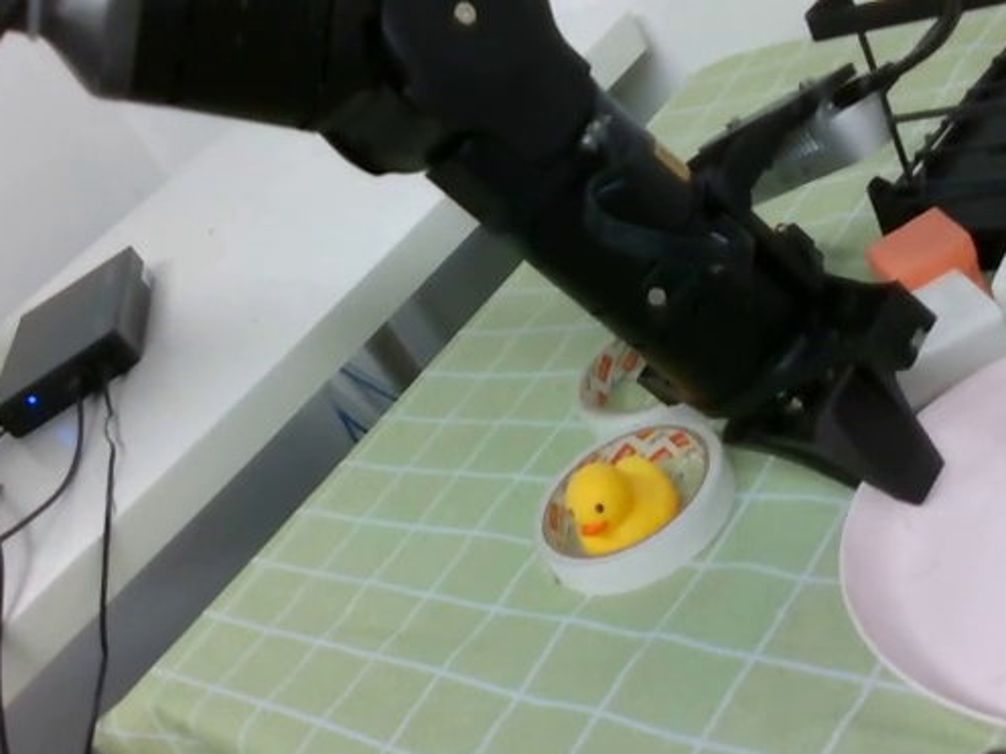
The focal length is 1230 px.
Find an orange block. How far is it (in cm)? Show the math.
Pixel: (927, 248)
Opposite edges: (869, 250), (976, 250)
Size in pixels = 976 − 869 = 107 px
Physical size ≈ 4.3 cm
Distance from the camera = focal length × physical size / size in pixels = 1230 × 4.3 / 107 = 49.4 cm
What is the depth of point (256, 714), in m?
0.572
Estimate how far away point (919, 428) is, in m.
0.456
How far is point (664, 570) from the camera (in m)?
0.498
